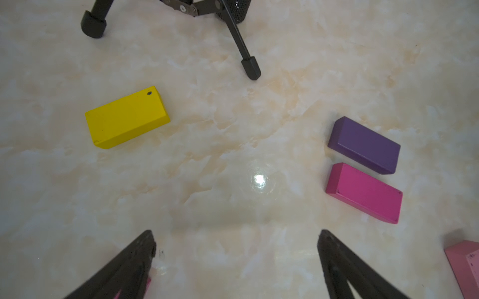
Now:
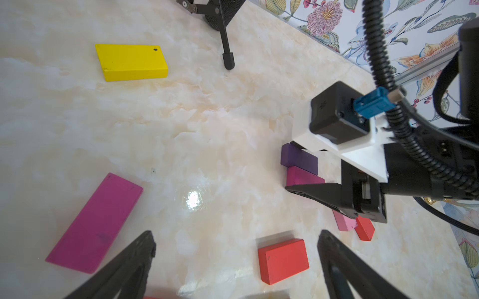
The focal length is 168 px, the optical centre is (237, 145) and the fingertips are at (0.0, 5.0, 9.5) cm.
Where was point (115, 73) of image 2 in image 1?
[107, 142]
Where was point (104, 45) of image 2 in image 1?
[94, 110]
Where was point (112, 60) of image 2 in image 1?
[102, 128]
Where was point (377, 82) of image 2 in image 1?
out of view
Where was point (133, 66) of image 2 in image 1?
[124, 127]
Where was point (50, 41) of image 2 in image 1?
[54, 119]
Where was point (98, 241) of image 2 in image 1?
out of view
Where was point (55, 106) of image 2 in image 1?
[63, 192]
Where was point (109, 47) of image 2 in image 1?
[98, 111]
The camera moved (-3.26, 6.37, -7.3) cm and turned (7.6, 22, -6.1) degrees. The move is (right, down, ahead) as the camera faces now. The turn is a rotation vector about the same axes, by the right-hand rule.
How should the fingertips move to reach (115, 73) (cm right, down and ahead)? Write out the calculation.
Match in image 1: (107, 142)
Lens distortion: small
With the camera's turn undone = (107, 142) rotated by (-7.6, -22, 6.1) degrees = (-50, 143)
Disparity in x = -50 - 115 = -165 px
Pixels from centre = -50 - 237 = -287 px
Depth = (focal length * move right - pixels from centre * move ahead) / disparity = (168 * (-3.26) - (-287) * (-7.3)) / (-165) = (-547.68 - 2095.1) / (-165) = -2642.78 / (-165) = 16.0 cm
Right of the camera ~ -11.6 cm
Down from the camera ~ -6.5 cm
From the fingertips = (right, down, depth) - fingertips = (-11.6, -6.5, 16.0) - (0.0, 5.0, 9.5) = (-11.6, -11.5, 6.5) cm
Between the fingers? no
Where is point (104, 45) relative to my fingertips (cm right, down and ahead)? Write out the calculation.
Match in image 1: (94, 110)
Lens distortion: small
With the camera's turn undone = (94, 110) rotated by (-7.6, -22, 6.1) degrees = (-65, 91)
Disparity in x = -65 - 104 = -169 px
Pixels from centre = -65 - 237 = -302 px
Depth = (focal length * move right - pixels from centre * move ahead) / disparity = (168 * (-3.26) - (-302) * (-7.3)) / (-169) = (-547.68 - 2204.6) / (-169) = -2752.28 / (-169) = 16.3 cm
Right of the camera ~ -12.9 cm
Down from the camera ~ -9.1 cm
From the fingertips = (right, down, depth) - fingertips = (-12.9, -9.1, 16.3) - (0.0, 5.0, 9.5) = (-12.9, -14.1, 6.8) cm
Between the fingers? no
